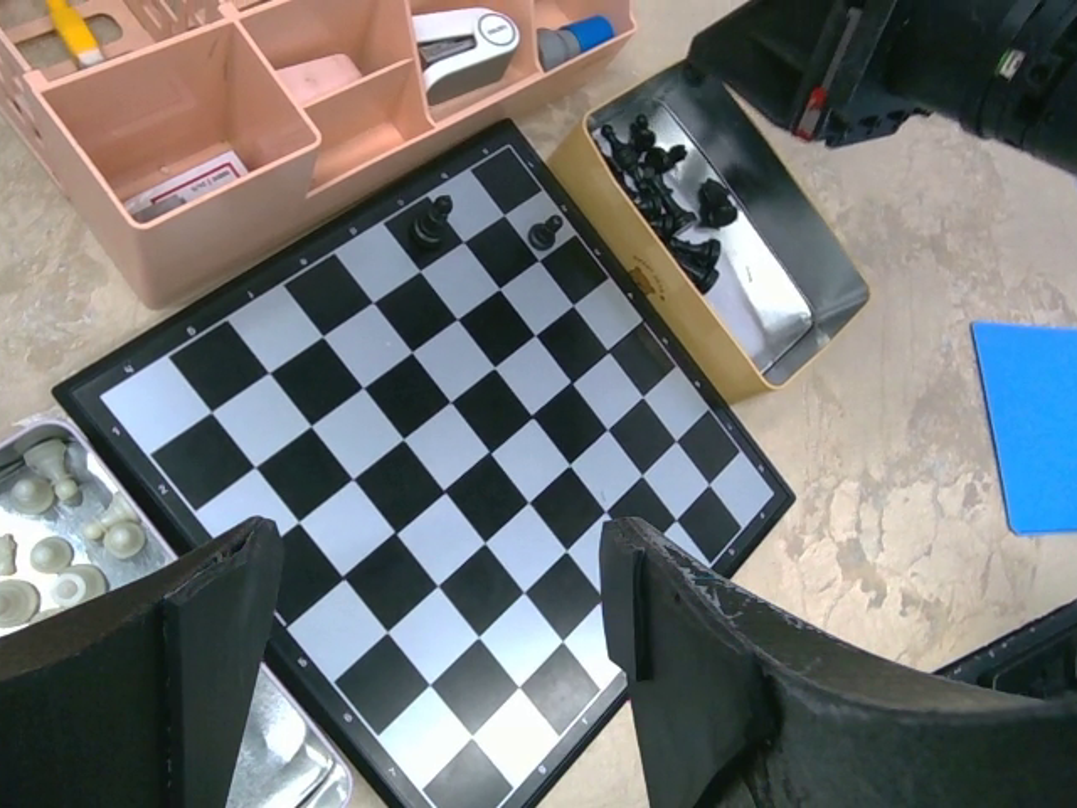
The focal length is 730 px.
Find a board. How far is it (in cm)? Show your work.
Location: (443, 403)
Endpoints: (280, 255), (619, 703)
Apparent size = √((619 − 280)² + (703 − 255)²) = 562 px
True size ≈ 27.9 cm
Depth = focal length × true size ÷ apparent size = 730 × 27.9 ÷ 562 = 36.2 cm
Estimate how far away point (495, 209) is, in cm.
40.0
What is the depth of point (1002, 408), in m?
0.54
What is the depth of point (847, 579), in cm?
45.4
